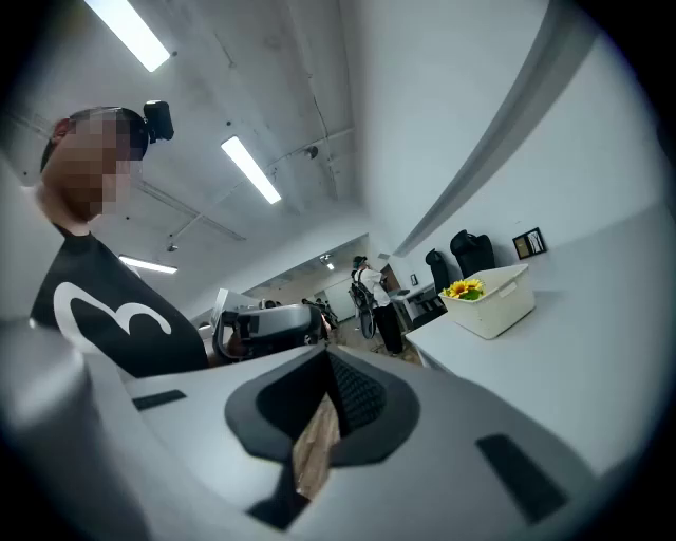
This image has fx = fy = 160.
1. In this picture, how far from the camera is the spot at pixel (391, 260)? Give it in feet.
10.1 ft
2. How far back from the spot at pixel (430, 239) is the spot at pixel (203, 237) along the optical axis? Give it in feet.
3.6 ft
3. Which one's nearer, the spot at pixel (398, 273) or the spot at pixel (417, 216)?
the spot at pixel (417, 216)
